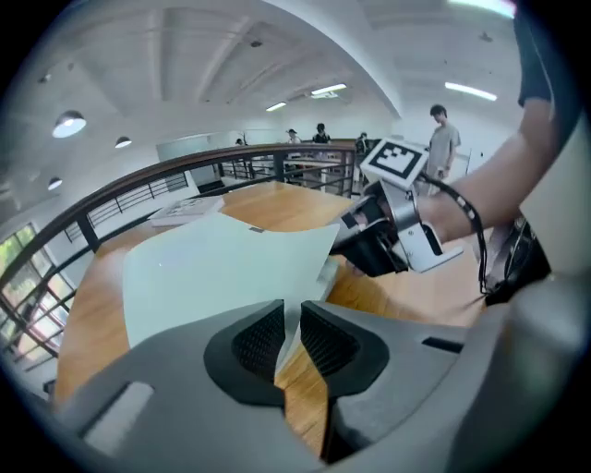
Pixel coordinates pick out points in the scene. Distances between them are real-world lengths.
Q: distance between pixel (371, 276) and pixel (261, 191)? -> 63 cm
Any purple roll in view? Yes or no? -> No
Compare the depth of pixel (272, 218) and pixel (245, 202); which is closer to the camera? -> Pixel (272, 218)
